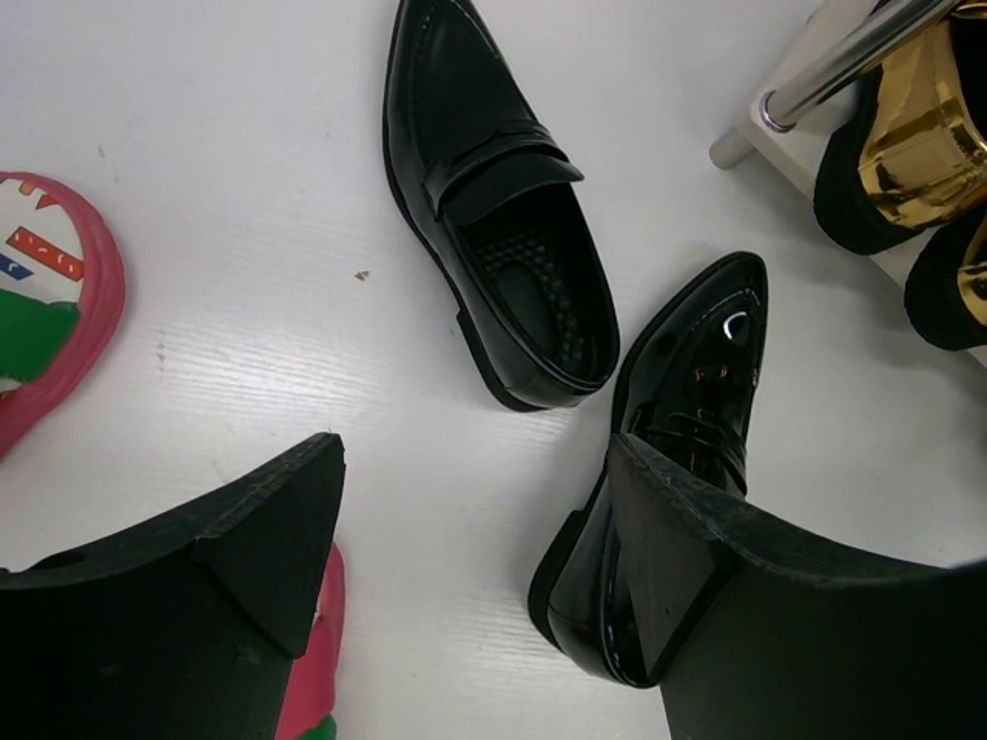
Q: For a person standing opposite the camera and facing it, which side of the black shoe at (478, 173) is the flip-flop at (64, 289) on from their point of view, right or left?
a) left
b) right
A: b) right
Q: A point further along the ray from the black shoe past the flip-flop lies on which side of the flip-flop, right or left?
a) right
b) left
A: b) left
